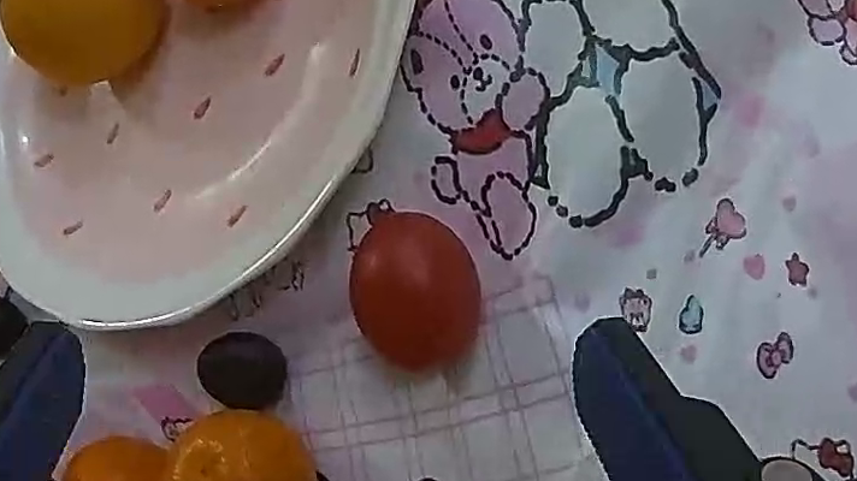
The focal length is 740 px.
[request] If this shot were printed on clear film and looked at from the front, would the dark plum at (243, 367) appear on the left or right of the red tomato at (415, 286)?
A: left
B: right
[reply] A
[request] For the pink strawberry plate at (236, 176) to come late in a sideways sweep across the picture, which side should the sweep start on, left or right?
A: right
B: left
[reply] A
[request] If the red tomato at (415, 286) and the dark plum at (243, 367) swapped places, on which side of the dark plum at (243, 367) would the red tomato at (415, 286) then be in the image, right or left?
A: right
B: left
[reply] B
